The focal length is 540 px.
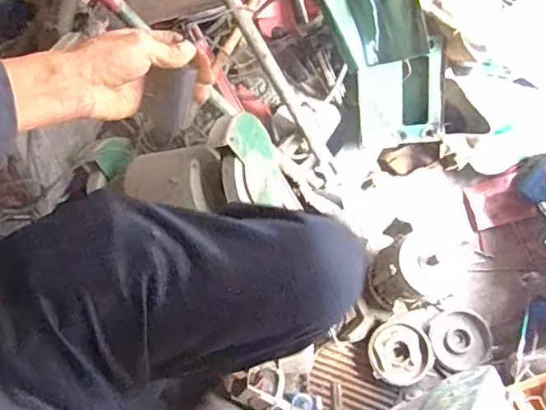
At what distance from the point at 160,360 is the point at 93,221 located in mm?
147

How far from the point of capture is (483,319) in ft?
4.67

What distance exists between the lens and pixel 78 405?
1.578 ft

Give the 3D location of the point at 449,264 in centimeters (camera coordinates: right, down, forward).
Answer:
(39.0, 13.2, 119.7)

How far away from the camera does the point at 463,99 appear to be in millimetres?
1333

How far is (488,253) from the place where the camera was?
149.0 cm

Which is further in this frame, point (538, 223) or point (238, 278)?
point (538, 223)

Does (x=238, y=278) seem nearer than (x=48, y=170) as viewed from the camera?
Yes

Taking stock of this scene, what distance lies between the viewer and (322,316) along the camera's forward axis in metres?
0.48

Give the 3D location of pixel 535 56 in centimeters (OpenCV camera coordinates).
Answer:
(71.0, -40.1, 146.1)

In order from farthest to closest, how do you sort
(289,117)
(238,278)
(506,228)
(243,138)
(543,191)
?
(506,228), (543,191), (289,117), (243,138), (238,278)

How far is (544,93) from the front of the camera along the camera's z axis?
1434 mm

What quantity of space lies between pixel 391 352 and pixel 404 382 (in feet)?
0.26

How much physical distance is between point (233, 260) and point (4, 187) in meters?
0.65

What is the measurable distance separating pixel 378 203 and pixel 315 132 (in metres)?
0.36

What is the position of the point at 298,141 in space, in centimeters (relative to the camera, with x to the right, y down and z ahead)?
(5.9, -14.5, 123.1)

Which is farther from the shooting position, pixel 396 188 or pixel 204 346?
pixel 396 188

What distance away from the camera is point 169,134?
116.0 cm

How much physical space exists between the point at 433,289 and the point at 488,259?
0.37m

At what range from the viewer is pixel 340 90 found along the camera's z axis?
1.26 meters

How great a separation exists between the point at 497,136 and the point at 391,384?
0.68 m

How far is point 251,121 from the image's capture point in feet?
3.29

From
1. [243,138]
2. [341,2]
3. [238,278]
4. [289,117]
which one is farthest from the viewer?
[289,117]
